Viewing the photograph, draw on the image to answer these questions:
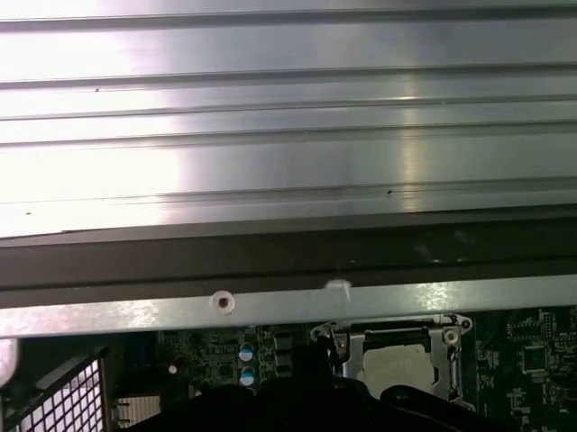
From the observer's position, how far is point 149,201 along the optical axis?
9.32 inches

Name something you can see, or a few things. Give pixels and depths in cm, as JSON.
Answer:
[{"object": "cpu", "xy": [397, 364], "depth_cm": 21.7}]

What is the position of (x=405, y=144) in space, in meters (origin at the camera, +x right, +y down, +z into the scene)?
(0.081, -0.053, 0.245)

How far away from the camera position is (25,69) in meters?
0.23

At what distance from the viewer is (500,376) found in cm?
22.9

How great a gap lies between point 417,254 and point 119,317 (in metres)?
0.06

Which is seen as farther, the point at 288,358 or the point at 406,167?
the point at 406,167

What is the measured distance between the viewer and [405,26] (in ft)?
0.80

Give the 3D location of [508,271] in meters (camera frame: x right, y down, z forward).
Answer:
(0.045, 0.010, 0.072)

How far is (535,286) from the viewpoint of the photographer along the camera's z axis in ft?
0.24

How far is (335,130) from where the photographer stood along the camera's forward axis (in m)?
0.24

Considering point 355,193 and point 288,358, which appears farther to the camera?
point 355,193

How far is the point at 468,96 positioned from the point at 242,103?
0.507ft

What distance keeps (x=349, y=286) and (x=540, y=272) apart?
39mm

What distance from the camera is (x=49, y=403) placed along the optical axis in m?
0.14

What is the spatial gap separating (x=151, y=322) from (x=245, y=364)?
0.17 metres

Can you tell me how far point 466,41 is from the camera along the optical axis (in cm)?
24.3
